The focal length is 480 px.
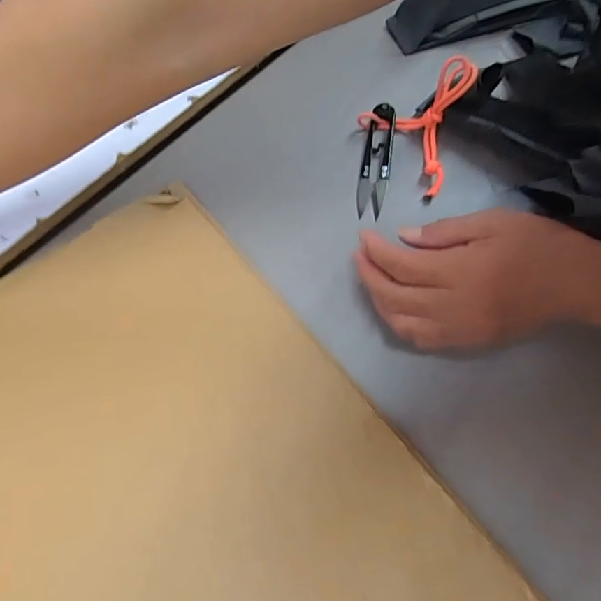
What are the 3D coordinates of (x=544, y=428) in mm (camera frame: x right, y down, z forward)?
(140, 73, 285)

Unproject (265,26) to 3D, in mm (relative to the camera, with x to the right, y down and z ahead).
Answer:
(-14, -110, 190)

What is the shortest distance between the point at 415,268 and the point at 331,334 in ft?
0.24

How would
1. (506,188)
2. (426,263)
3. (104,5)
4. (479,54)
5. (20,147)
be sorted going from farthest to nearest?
(479,54), (506,188), (426,263), (20,147), (104,5)

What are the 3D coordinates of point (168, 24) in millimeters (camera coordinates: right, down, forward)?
(-52, -108, 184)

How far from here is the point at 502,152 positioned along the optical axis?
0.35m

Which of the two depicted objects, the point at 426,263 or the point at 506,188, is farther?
the point at 506,188

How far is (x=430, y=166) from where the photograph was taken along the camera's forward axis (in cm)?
35.2

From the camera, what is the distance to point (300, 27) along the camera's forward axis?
0.640 ft

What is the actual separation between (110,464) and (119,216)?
17.8 cm

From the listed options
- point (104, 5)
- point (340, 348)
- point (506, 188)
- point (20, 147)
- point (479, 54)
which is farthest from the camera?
point (479, 54)

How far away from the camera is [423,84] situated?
16.81 inches

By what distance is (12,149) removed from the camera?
21.4 centimetres

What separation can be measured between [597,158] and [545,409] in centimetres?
15.3

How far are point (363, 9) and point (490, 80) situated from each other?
8.08 inches

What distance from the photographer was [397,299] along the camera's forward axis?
27.7 centimetres

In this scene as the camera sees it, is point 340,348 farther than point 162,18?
Yes

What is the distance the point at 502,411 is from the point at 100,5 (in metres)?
0.28

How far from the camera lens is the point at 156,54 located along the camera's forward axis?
0.633ft

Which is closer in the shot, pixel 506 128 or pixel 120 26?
pixel 120 26

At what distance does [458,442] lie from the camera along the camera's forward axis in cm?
28.3

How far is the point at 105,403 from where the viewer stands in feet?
1.12
